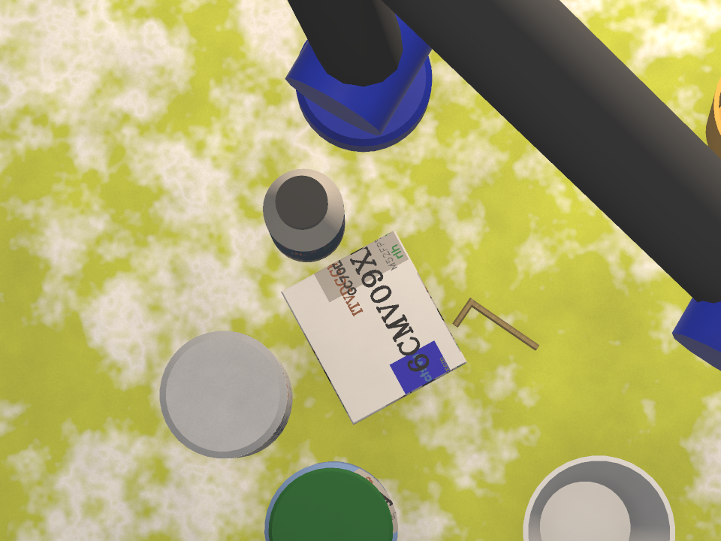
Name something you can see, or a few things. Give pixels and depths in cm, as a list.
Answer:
- can (225,395): 131.0 cm
- hex key (495,320): 142.0 cm

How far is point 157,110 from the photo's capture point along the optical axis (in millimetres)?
1434

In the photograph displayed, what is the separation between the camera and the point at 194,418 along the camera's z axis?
1.309 m

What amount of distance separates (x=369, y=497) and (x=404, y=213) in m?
0.217

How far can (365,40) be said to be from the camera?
1195 mm

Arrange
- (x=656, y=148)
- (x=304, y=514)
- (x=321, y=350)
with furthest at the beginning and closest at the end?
(x=321, y=350), (x=304, y=514), (x=656, y=148)

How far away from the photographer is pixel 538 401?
1.419m

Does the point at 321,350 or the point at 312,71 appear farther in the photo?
the point at 321,350

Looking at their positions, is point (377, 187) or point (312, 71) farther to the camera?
point (377, 187)

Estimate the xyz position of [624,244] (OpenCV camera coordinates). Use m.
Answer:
(0.166, -0.016, 1.427)

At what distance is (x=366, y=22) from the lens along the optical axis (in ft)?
3.837

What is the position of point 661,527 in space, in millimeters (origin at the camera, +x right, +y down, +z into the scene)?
(178, 152, 1344)

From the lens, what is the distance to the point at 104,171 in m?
1.431

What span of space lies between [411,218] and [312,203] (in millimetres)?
146

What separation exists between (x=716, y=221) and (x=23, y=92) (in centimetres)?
63.7

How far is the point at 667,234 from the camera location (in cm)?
91.8

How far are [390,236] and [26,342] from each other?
239mm

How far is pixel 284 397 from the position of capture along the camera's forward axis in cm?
131.2
